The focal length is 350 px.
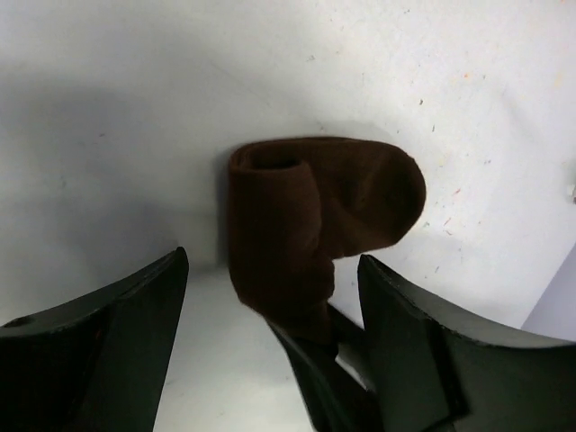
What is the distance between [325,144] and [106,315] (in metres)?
0.12

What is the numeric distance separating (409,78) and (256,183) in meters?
0.11

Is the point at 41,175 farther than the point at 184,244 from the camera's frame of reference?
No

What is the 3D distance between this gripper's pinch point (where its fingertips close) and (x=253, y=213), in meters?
0.02

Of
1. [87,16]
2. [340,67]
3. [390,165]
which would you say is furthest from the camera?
[390,165]

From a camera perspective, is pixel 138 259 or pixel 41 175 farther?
pixel 138 259

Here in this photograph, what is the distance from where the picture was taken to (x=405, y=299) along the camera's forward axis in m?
0.09

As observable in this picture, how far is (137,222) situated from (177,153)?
32mm

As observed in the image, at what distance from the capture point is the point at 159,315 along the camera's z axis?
11.6cm

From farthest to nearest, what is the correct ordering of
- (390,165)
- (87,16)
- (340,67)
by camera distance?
1. (390,165)
2. (340,67)
3. (87,16)

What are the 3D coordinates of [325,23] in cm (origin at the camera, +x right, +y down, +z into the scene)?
(1.7, -8.3, 14.9)

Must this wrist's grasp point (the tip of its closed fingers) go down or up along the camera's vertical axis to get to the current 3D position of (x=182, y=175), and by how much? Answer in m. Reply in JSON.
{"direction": "up", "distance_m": 0.035}

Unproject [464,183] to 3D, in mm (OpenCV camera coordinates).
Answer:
(143, -28, 282)

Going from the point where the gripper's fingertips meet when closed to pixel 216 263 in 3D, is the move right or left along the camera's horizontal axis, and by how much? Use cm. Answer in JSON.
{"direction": "left", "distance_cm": 2.8}

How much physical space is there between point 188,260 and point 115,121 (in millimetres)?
66

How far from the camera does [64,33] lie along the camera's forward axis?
10.2cm

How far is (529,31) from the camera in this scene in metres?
0.24

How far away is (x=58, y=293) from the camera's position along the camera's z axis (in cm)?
13.3

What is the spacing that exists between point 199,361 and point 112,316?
120 millimetres

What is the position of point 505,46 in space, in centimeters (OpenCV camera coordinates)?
(14.7, -11.5, 23.4)

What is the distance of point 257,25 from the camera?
13.3cm

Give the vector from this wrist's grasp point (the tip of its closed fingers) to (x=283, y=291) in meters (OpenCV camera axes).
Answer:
(0.004, 0.015, 0.010)

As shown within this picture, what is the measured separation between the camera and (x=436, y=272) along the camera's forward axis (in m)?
0.32

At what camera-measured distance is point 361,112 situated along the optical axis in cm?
18.3

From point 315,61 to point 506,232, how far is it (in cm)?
33.7

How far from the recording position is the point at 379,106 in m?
0.19

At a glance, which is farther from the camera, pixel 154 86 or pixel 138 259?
pixel 138 259
